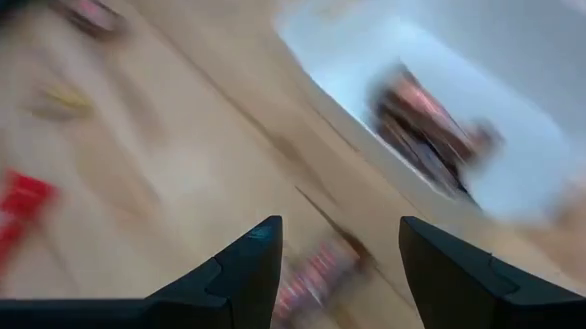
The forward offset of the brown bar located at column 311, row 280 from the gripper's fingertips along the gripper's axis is 7.1 centimeters.
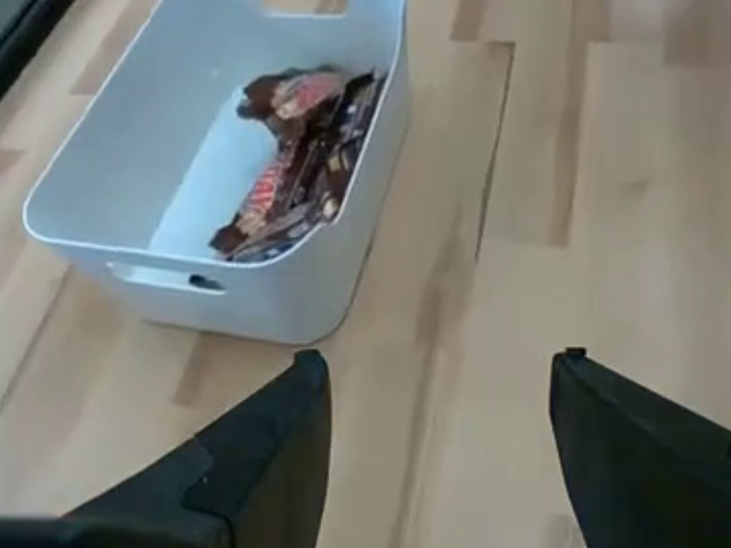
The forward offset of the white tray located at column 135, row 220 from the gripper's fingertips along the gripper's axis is 24.4 centimeters.
